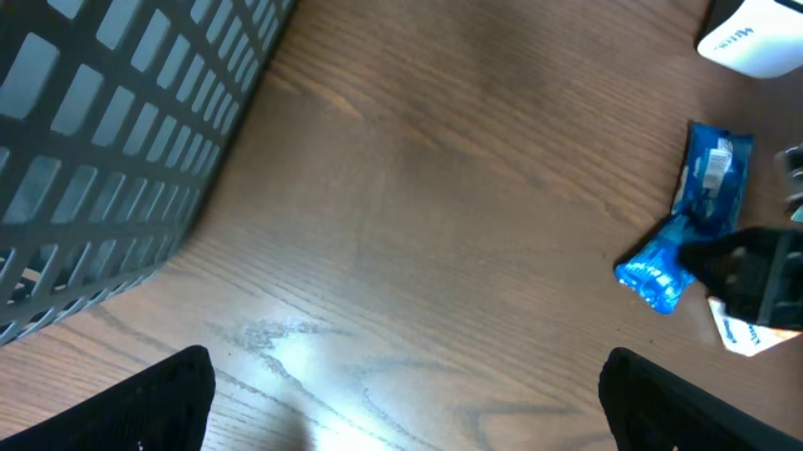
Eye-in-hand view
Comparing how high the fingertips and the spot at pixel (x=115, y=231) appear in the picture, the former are lower.
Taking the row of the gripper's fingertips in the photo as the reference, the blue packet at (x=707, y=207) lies above it.
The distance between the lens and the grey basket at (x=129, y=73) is 0.176 m.
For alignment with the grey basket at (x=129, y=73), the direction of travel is left.
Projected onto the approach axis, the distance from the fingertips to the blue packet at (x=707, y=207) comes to 0.272 m.
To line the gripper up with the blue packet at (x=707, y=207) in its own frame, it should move 0.280 m to the right and 0.076 m down.
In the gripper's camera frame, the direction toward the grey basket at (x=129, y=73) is up.
